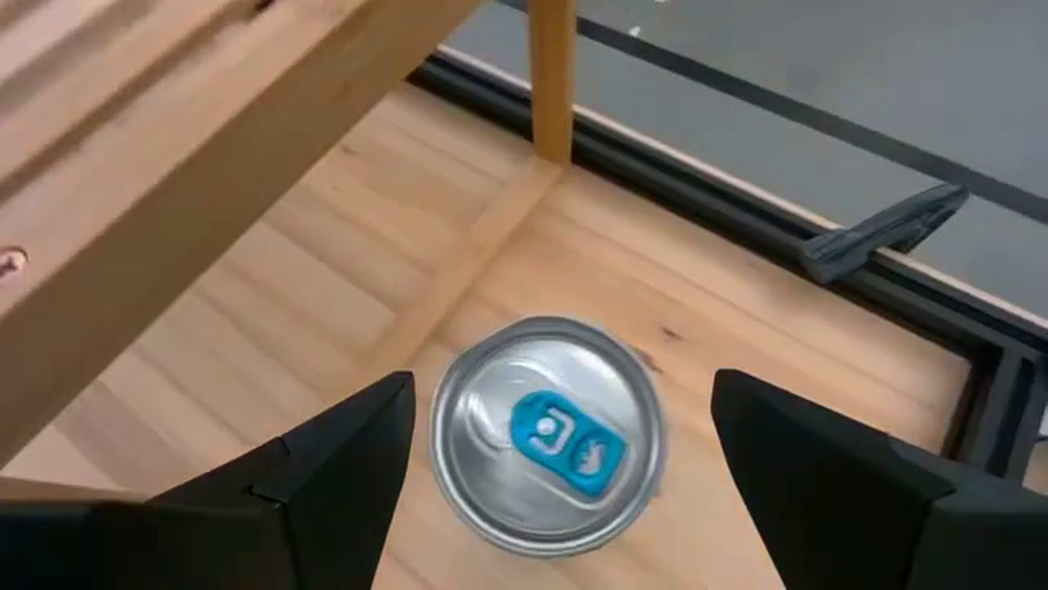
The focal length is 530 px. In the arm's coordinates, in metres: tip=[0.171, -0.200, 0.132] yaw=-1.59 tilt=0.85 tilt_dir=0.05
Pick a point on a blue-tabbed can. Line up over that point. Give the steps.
Blue-tabbed can: at (549, 435)
Where the gripper would land: (569, 473)
Gap right in the picture ≈ -0.007 m
Gap up in the picture ≈ 0.014 m
Picture right, in the arm's axes = (cos(yaw), sin(yaw)) = (cos(-1.59), sin(-1.59)) = (-0.019, -1.000)
Picture up, in the arm's axes = (-sin(yaw), cos(yaw)) = (1.000, -0.019)
Move = gap right * picture right + gap up * picture up = -0.007 * (-0.019, -1.000) + 0.014 * (1.000, -0.019) = (0.014, 0.007) m
Goal = tip + move = (0.171, -0.200) + (0.014, 0.007) = (0.185, -0.193) m
Distance to move = sqrt(0.014^2 + 0.007^2) = 0.016 m
Lined up before moving (within 0.02 m)? 0.016 < 0.02, so yes
